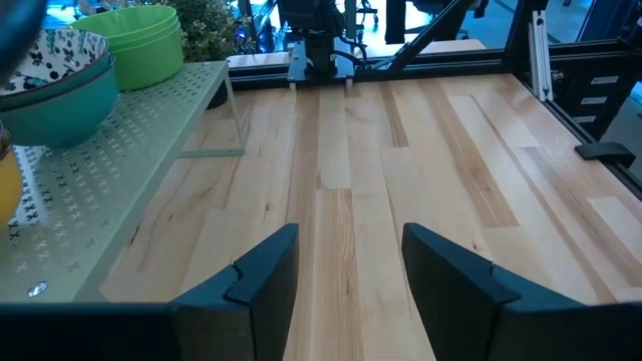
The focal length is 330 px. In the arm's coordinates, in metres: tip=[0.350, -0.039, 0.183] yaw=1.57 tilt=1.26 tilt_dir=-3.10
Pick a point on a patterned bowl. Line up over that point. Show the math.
Patterned bowl: at (67, 58)
Where the gripper would land: below the image
Gap right in the image ≈ -0.244 m
Gap up in the image ≈ 0.227 m
Image right, in the arm's axes = (cos(yaw), sin(yaw)) = (cos(1.57), sin(1.57)) = (0.001, 1.000)
Image up, in the arm's axes = (-sin(yaw), cos(yaw)) = (-1.000, 0.001)
Move = gap right × image right + gap up × image up = -0.244 × (0.001, 1.000) + 0.227 × (-1.000, 0.001) = (-0.227, -0.244) m
New position = tip + move = (0.350, -0.039) + (-0.227, -0.244) = (0.123, -0.283) m
Distance to move = √((-0.227)² + (-0.244)²) = 0.333 m
Lined up before moving (within 0.02 m)? 0.333 ≥ 0.02, so no
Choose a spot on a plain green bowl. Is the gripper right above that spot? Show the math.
Plain green bowl: at (130, 44)
Where the gripper would land: below the image
Gap right in the image ≈ -0.197 m
Gap up in the image ≈ 0.255 m
Image right, in the arm's axes = (cos(yaw), sin(yaw)) = (cos(1.57), sin(1.57)) = (0.001, 1.000)
Image up, in the arm's axes = (-sin(yaw), cos(yaw)) = (-1.000, 0.001)
Move = gap right × image right + gap up × image up = -0.197 × (0.001, 1.000) + 0.255 × (-1.000, 0.001) = (-0.255, -0.197) m
New position = tip + move = (0.350, -0.039) + (-0.255, -0.197) = (0.095, -0.236) m
Distance to move = √((-0.255)² + (-0.197)²) = 0.322 m
Lined up (within 0.02 m)? 0.322 ≥ 0.02, so no
